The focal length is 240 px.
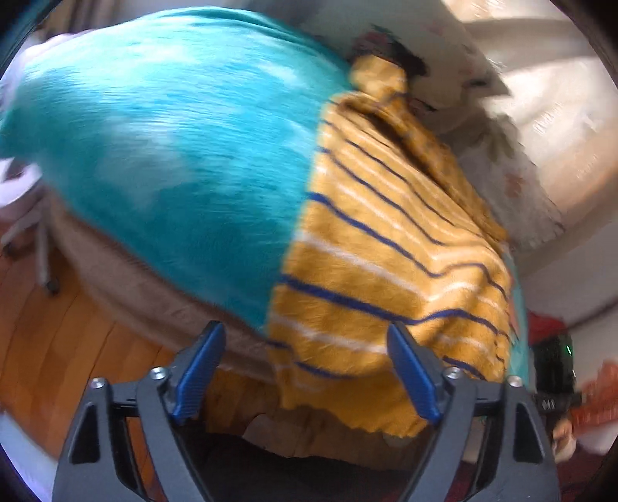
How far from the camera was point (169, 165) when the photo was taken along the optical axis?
86mm

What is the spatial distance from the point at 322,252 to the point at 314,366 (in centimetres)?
5.5

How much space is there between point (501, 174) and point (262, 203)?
64.9 cm

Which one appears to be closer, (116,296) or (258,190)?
(258,190)

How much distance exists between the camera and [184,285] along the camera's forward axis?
0.12 meters

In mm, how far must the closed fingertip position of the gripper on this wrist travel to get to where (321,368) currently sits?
31

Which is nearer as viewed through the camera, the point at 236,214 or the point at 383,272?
the point at 236,214

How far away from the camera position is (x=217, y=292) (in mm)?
114

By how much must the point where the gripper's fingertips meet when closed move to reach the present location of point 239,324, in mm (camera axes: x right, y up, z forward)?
(-42, -7, 12)

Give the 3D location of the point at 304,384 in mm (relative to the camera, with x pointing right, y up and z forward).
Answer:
(-1, -69, 119)

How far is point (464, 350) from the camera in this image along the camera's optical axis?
141 mm

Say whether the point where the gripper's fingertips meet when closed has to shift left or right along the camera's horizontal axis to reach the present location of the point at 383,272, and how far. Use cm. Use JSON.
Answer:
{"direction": "right", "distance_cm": 4.0}

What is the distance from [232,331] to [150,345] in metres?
0.67

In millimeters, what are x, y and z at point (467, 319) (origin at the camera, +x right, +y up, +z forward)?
(125, -47, 150)

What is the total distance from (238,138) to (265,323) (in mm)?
94

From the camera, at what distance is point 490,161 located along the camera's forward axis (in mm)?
431

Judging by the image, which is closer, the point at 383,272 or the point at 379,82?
the point at 383,272

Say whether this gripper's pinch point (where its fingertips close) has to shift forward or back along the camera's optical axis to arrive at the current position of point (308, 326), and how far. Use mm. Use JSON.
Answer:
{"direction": "back", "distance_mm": 26}

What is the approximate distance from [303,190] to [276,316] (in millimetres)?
61

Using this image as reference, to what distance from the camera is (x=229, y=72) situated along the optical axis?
129 mm

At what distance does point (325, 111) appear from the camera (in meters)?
0.18

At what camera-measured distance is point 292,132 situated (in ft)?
0.44

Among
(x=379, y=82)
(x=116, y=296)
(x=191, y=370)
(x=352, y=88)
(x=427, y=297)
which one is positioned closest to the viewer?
(x=191, y=370)

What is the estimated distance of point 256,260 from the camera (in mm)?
104

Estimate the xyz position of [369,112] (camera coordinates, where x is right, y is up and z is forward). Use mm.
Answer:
(64, 148, 203)

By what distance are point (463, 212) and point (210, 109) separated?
10.50 inches

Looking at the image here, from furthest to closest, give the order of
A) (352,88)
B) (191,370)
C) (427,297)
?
(352,88)
(427,297)
(191,370)
